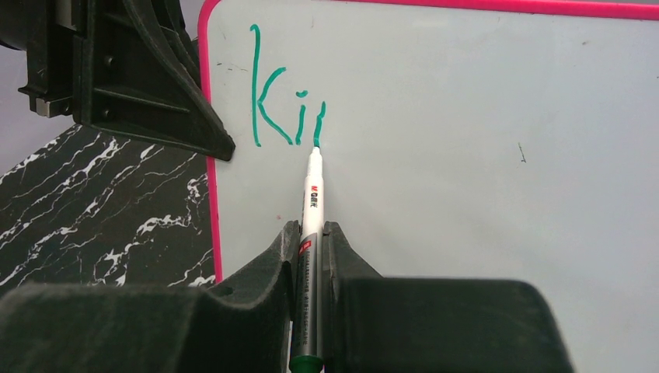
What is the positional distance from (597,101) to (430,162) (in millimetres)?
80

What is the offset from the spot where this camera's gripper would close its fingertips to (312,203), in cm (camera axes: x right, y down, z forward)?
(0.0, -1.1, 0.4)

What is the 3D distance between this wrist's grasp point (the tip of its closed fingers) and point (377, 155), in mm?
65

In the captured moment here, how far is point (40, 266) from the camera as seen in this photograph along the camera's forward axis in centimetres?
38.6

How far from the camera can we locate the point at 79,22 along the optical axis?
160 millimetres

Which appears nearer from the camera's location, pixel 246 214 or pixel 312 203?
pixel 312 203

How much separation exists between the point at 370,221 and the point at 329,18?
11.4cm

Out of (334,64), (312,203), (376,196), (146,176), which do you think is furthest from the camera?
(146,176)

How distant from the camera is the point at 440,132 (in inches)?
6.98

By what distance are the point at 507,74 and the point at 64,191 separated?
1.724 feet

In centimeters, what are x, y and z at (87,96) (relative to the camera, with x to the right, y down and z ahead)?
(-12.9, -5.0, 17.7)

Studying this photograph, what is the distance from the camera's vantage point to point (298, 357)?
8.3cm

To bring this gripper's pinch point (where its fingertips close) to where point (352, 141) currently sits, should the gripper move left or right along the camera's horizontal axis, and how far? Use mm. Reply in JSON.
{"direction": "right", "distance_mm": 21}

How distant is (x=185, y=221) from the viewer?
1.340 ft

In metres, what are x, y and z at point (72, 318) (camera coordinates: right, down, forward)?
(-0.025, 0.012, 0.032)

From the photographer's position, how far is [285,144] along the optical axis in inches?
7.89

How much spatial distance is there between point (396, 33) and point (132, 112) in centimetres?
15.5

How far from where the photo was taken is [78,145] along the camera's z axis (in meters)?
0.490

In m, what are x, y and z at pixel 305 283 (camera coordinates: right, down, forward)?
(-0.007, 0.029, 0.104)

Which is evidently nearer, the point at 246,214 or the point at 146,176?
the point at 246,214

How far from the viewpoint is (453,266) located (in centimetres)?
20.4

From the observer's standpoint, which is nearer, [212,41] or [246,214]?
[212,41]

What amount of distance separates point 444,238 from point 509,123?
0.237 ft

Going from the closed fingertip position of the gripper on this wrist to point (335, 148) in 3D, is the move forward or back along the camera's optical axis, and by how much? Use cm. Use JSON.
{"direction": "forward", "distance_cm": 4.5}

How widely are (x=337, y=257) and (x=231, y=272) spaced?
169 millimetres

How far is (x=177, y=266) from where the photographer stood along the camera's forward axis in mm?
376

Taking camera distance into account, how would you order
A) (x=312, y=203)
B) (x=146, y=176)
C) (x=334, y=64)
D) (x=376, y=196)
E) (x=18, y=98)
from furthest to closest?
(x=18, y=98) > (x=146, y=176) > (x=376, y=196) > (x=334, y=64) > (x=312, y=203)
